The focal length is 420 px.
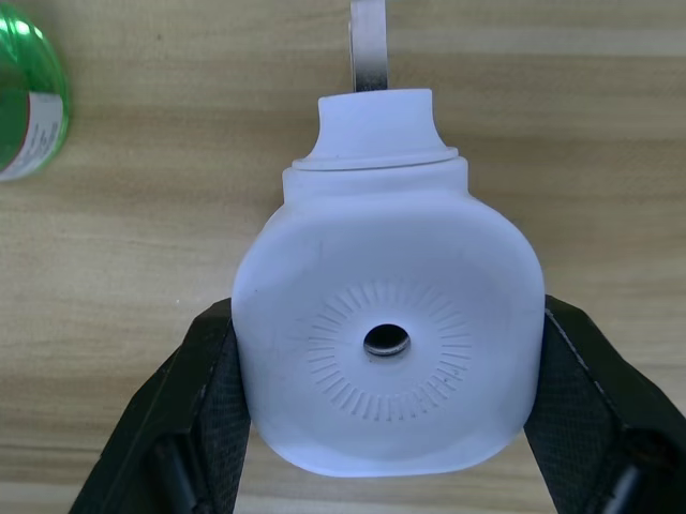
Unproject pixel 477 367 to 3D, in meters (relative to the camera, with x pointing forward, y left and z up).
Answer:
(0.078, -0.025, -0.021)

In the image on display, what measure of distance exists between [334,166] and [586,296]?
9.3cm

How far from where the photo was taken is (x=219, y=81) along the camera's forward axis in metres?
0.110

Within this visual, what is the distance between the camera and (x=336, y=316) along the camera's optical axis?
7.6 cm

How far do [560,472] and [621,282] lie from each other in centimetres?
7.2

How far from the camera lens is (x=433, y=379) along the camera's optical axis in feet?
0.263

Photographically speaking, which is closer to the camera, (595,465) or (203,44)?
(595,465)

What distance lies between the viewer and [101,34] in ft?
0.354

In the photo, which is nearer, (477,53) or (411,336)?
(411,336)

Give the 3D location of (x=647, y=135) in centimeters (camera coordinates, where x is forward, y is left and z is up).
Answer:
(11.1, -8.2, 3.3)

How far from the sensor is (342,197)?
73 millimetres

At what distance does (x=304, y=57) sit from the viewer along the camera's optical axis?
0.107 m

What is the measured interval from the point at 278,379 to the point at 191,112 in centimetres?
7.7

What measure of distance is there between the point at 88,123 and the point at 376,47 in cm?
8.2

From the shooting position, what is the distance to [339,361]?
79 millimetres

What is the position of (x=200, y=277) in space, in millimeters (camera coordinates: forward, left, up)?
(126, 43, -6)

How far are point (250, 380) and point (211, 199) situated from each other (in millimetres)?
59

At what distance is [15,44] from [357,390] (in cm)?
11.1

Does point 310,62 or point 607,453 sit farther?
point 310,62

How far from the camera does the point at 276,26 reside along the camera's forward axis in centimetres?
10.6

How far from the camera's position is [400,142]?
73 mm
